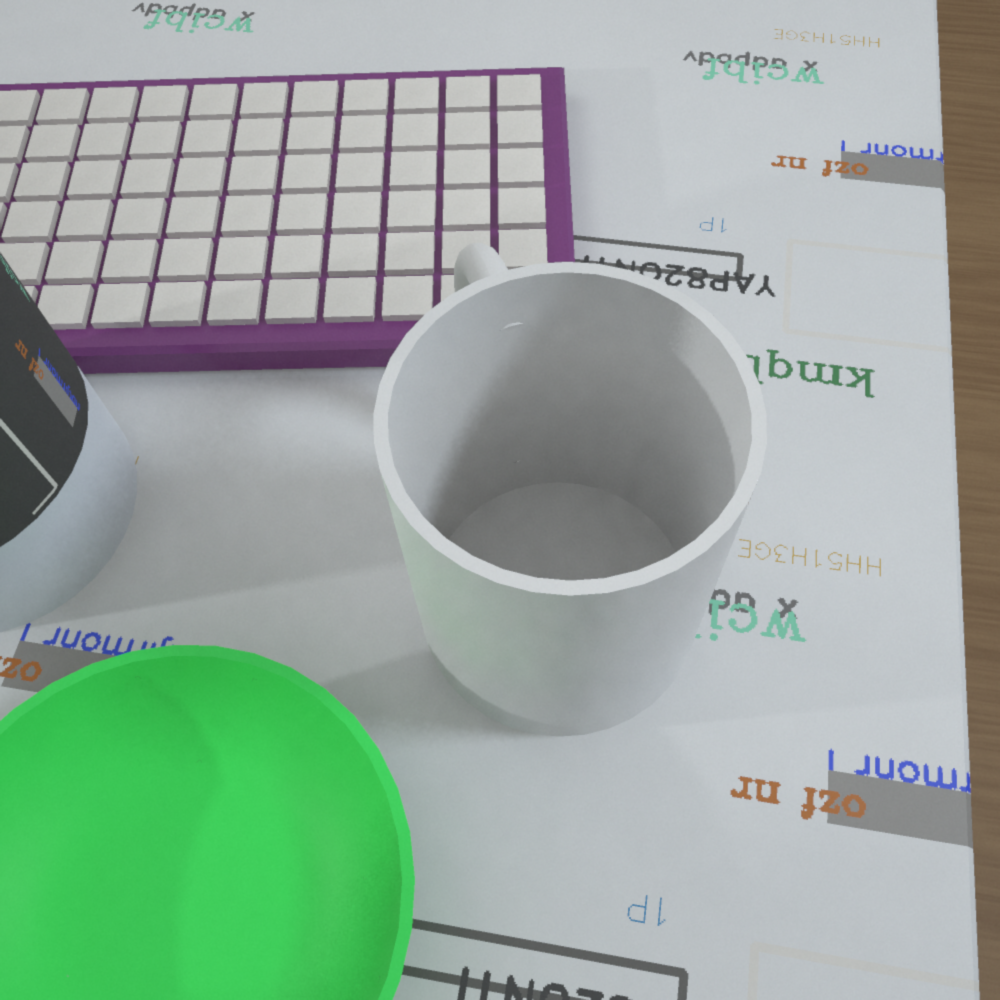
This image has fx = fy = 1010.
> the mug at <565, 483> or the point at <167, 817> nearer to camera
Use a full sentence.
In the comparison between the mug at <565, 483> and the point at <167, 817>, the closer to the camera is the point at <167, 817>.
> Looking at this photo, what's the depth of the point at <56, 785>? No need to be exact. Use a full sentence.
Measured from the camera, the point at <56, 785> is 264 mm away.
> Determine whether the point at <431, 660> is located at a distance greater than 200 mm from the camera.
yes
